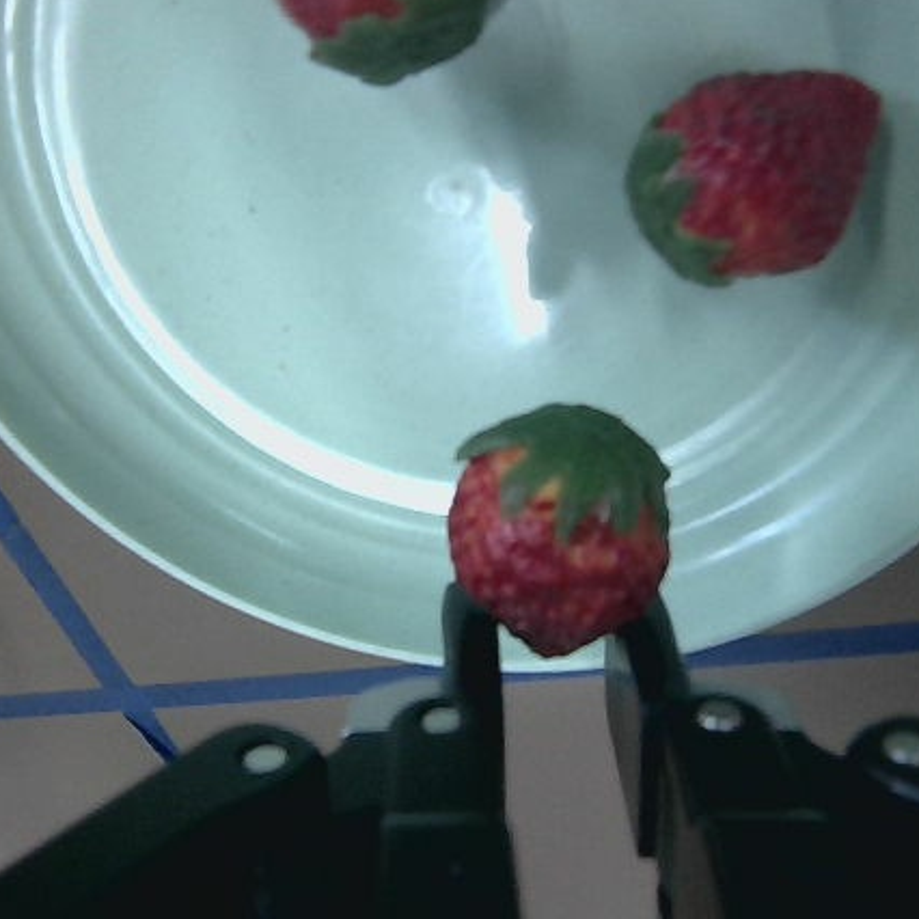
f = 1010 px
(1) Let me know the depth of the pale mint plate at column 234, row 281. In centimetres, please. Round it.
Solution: 19 centimetres
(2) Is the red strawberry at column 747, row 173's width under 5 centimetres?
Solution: Yes
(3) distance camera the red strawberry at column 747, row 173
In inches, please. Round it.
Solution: 5 inches
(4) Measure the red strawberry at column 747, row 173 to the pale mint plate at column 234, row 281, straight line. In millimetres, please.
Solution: 98 millimetres
